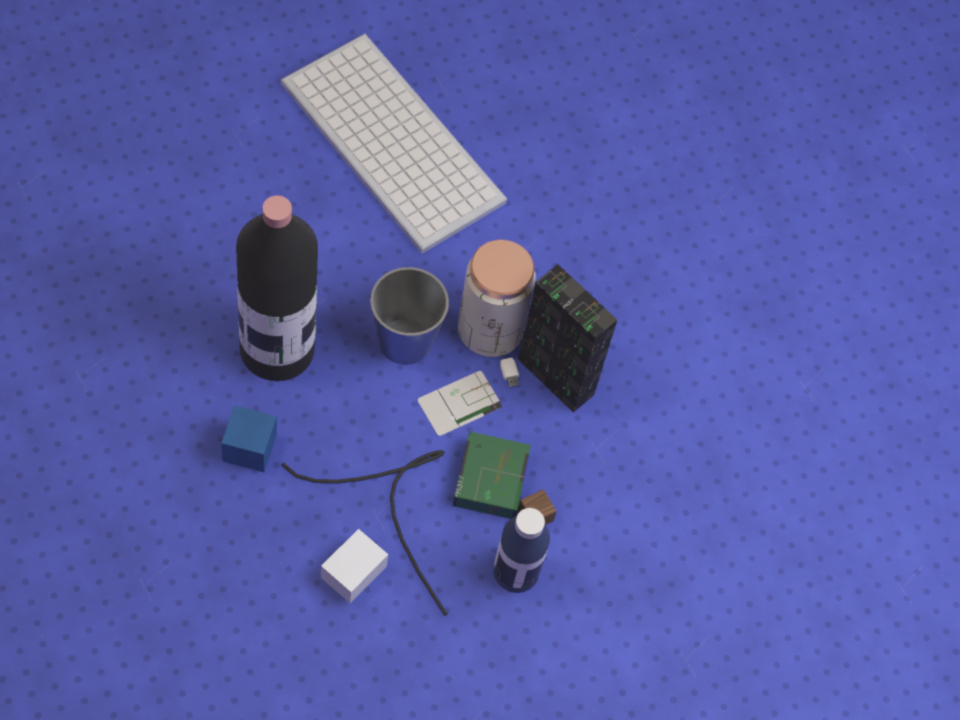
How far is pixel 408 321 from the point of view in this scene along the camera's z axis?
239.3cm

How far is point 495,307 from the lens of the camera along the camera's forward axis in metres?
2.27

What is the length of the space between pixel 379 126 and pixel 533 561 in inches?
25.01

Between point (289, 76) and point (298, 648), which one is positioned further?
point (289, 76)

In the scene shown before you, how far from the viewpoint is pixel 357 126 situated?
8.203ft

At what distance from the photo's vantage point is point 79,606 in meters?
2.19

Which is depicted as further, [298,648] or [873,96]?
[873,96]

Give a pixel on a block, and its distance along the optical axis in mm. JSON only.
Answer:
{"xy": [354, 566], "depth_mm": 2208}

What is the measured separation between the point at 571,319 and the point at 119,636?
0.60 m

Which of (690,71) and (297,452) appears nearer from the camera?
(297,452)

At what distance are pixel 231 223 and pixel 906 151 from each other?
86.7 centimetres

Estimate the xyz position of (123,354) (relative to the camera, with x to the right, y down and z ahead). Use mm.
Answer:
(-416, -6, 2343)

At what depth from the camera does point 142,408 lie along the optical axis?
2313mm

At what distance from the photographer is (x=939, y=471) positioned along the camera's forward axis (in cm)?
236.7

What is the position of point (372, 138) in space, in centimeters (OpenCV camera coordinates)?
(-13.4, -27.5, 249.4)

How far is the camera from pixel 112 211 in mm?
2432

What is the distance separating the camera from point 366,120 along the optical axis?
250.6 cm

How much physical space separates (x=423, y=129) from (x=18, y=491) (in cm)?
67.6
